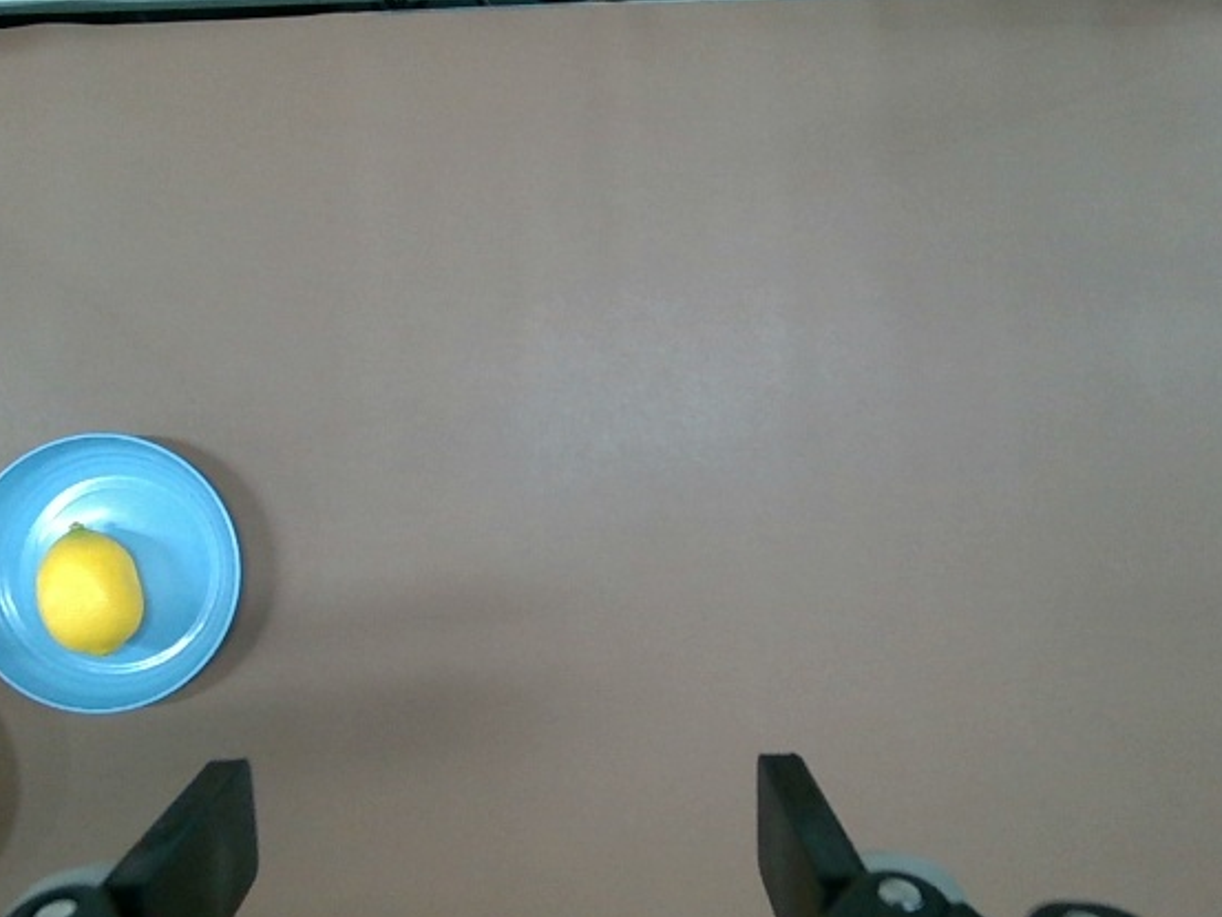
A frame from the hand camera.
Set down on a tray, which would leave less free space on it, the blue plate at <113, 485> or the lemon?

the blue plate

Would it be a mistake to say the blue plate at <113, 485> is bigger than the lemon?

no

